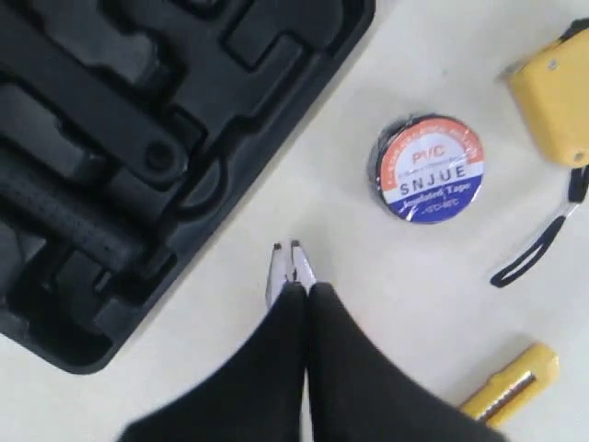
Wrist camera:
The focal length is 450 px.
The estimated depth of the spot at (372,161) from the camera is 9 inches.
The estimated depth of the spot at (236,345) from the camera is 10 inches.
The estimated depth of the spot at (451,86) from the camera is 9 inches.
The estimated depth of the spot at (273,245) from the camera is 9 inches.
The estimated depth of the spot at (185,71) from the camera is 8 inches.
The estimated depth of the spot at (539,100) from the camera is 8 inches.
